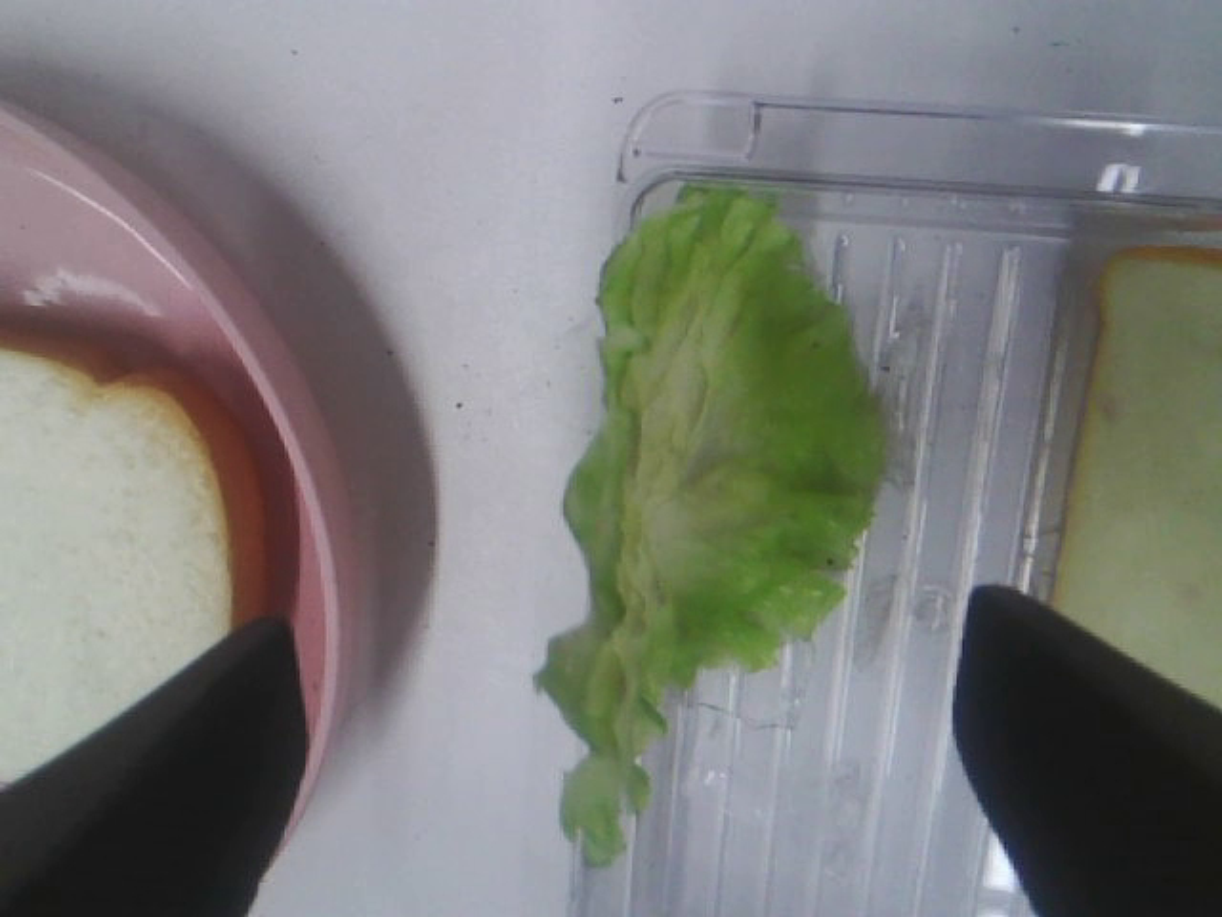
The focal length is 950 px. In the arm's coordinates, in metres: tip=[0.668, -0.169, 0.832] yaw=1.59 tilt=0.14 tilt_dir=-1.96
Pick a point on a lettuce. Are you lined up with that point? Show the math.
Lettuce: at (718, 501)
Spot straight below the gripper: (616, 648)
Offset right in the image ≈ 0.014 m
Offset up in the image ≈ -0.006 m, after correcting for the viewing angle (in raw pixels, the point is above the landing spot)
Image right, in the arm's axes = (cos(yaw), sin(yaw)) = (cos(1.59), sin(1.59)) = (-0.019, 1.000)
Image up, in the arm's axes = (-sin(yaw), cos(yaw)) = (-1.000, -0.019)
Move = offset right × image right + offset up × image up = 0.014 × (-0.019, 1.000) + (-0.006) × (-1.000, -0.019) = (0.006, 0.014) m
New position = tip + move = (0.668, -0.169) + (0.006, 0.014) = (0.674, -0.155) m
Length of the move = √(0.006² + 0.014²) = 0.015 m
Lined up (within 0.02 m)? 0.015 < 0.02, so yes
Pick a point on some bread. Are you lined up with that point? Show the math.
Bread: at (134, 568)
Spot straight below the gripper: (616, 648)
Offset right in the image ≈ -0.107 m
Offset up in the image ≈ -0.025 m, after correcting for the viewing angle (in raw pixels, the point is above the landing spot)
Image right, in the arm's axes = (cos(yaw), sin(yaw)) = (cos(1.59), sin(1.59)) = (-0.019, 1.000)
Image up, in the arm's axes = (-sin(yaw), cos(yaw)) = (-1.000, -0.019)
Move = offset right × image right + offset up × image up = -0.107 × (-0.019, 1.000) + (-0.025) × (-1.000, -0.019) = (0.027, -0.107) m
New position = tip + move = (0.668, -0.169) + (0.027, -0.107) = (0.695, -0.276) m
Length of the move = √(0.027² + (-0.107)²) = 0.110 m
Lined up (within 0.02 m)? 0.110 ≥ 0.02, so no
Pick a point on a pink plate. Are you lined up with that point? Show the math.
Pink plate: at (100, 258)
Spot straight below the gripper: (616, 648)
Offset right in the image ≈ -0.121 m
Offset up in the image ≈ 0.035 m
Image right, in the arm's axes = (cos(yaw), sin(yaw)) = (cos(1.59), sin(1.59)) = (-0.019, 1.000)
Image up, in the arm's axes = (-sin(yaw), cos(yaw)) = (-1.000, -0.019)
Move = offset right × image right + offset up × image up = -0.121 × (-0.019, 1.000) + 0.035 × (-1.000, -0.019) = (-0.033, -0.122) m
New position = tip + move = (0.668, -0.169) + (-0.033, -0.122) = (0.635, -0.291) m
Length of the move = √((-0.033)² + (-0.122)²) = 0.126 m
Lined up (within 0.02 m)? 0.126 ≥ 0.02, so no
